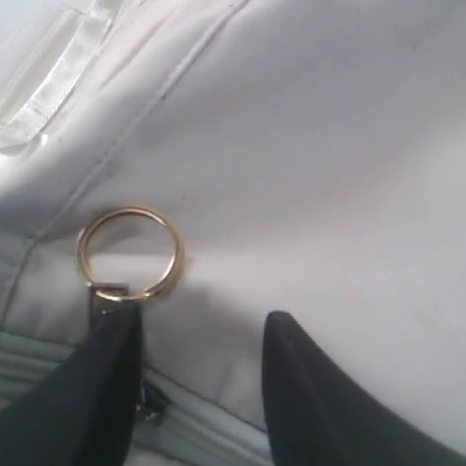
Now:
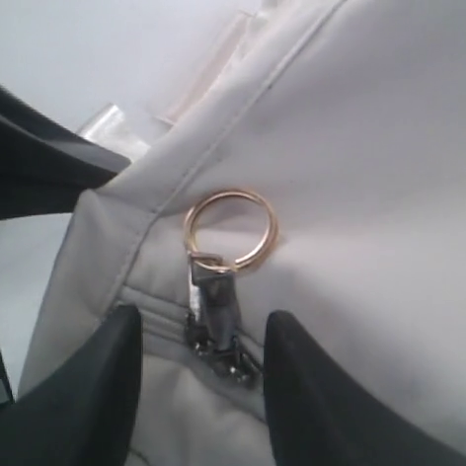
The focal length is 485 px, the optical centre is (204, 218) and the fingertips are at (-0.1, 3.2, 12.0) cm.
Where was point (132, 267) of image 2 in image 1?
[9, 306]
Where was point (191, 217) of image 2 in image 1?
[82, 241]
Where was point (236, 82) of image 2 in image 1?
[125, 91]
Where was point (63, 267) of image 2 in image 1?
out of view
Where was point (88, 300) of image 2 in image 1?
out of view
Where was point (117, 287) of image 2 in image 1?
out of view
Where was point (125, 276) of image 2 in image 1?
[2, 320]
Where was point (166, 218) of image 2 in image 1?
[47, 244]
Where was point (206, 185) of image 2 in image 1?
[97, 203]
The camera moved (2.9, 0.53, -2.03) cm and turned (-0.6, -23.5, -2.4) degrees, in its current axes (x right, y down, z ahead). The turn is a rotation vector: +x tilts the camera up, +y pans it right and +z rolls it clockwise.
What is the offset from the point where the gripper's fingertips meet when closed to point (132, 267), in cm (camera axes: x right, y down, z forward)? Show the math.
In image 1: (9, 306)
Lens distortion: small
With the camera's turn undone = (9, 306) rotated by (0.6, 23.5, 2.4) degrees = (215, 291)
Parallax in x = 215 - 132 = 83 px
Pixels from centre = 215 - 204 = 11 px
Depth = (focal length * move right - pixels from centre * move ahead) / parallax = (485 * 2.9 - 11 * (-2.03)) / 83 = (1406.5 - (-22.33)) / 83 = 1428.83 / 83 = 17.2 cm
Right of the camera = (x - centre x) * depth / focal length = (132 - 204) * 17.2 / 485 = -2.6 cm
Down from the camera = (y - centre y) * depth / focal length = (267 - 218) * 17.2 / 485 = 1.7 cm
Offset = (right, down, depth) - fingertips = (-2.6, 1.7, 17.2) - (-0.1, 3.2, 12.0) = (-2.5, -1.5, 5.2) cm
Would closing now pinch that exact spot? no
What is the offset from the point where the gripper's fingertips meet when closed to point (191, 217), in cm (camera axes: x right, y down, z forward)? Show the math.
In image 1: (82, 241)
Lens distortion: small
With the camera's turn undone = (82, 241) rotated by (0.6, 23.5, 2.4) degrees = (283, 235)
Parallax in x = 283 - 191 = 92 px
Pixels from centre = 283 - 204 = 79 px
Depth = (focal length * move right - pixels from centre * move ahead) / parallax = (485 * 2.9 - 79 * (-2.03)) / 92 = (1406.5 - (-160.37)) / 92 = 1566.87 / 92 = 17.0 cm
Right of the camera = (x - centre x) * depth / focal length = (191 - 204) * 17.0 / 485 = -0.5 cm
Down from the camera = (y - centre y) * depth / focal length = (217 - 218) * 17.0 / 485 = 0.0 cm
Offset = (right, down, depth) - fingertips = (-0.5, 0.0, 17.0) - (-0.1, 3.2, 12.0) = (-0.4, -3.2, 5.0) cm
Would closing now pinch that exact spot? no
